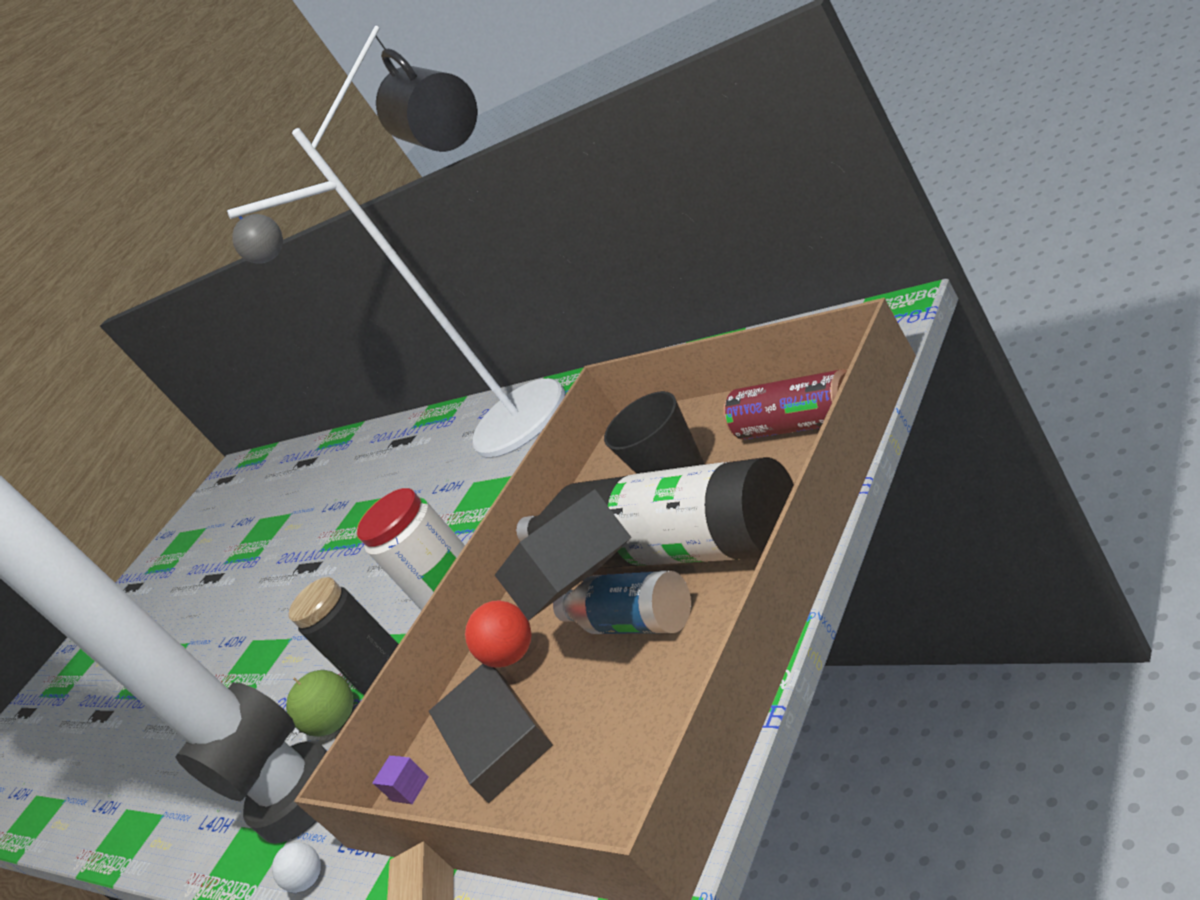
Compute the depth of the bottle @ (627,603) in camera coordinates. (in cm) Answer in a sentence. By my estimate, the bottle @ (627,603) is 101.8 cm from the camera.
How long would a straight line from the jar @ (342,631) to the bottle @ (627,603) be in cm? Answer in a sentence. The bottle @ (627,603) lies at a distance from the jar @ (342,631) of about 34.1 cm.
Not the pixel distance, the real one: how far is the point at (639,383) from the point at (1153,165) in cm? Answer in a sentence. The segment joining the point at (639,383) and the point at (1153,165) has a length of 157.9 cm.
